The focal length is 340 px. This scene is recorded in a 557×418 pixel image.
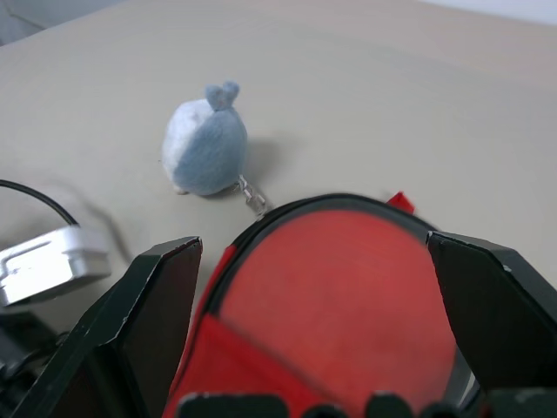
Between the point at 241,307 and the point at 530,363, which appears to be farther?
the point at 241,307

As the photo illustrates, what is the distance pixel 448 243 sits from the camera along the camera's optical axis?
0.09 meters

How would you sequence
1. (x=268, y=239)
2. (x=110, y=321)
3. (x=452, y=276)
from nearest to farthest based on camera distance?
(x=110, y=321)
(x=452, y=276)
(x=268, y=239)

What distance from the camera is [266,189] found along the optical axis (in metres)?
0.31

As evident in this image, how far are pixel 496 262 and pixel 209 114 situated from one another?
0.24 meters

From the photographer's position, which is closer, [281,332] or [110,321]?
[110,321]

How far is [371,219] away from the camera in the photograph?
10.45 inches

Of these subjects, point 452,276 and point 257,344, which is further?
point 257,344

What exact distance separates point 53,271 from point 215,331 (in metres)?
0.10

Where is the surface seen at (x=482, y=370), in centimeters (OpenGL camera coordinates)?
(4.7, -3.6, -7.6)

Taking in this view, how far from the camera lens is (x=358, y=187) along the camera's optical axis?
301 millimetres

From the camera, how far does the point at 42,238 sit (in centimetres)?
17.5

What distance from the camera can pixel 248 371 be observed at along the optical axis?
0.20 metres

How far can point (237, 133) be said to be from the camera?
11.04 inches

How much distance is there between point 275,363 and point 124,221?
7.09 inches

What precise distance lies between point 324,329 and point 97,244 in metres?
0.14

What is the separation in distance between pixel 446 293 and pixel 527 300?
1.10 inches

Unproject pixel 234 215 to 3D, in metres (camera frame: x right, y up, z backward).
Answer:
(-0.033, -0.006, -0.292)

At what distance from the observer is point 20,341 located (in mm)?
177

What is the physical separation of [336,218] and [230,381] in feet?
0.45

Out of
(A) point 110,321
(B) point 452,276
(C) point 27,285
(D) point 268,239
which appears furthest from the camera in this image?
(D) point 268,239

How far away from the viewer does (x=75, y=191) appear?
32.7 cm

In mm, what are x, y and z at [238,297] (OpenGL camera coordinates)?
(-25, -60, -234)
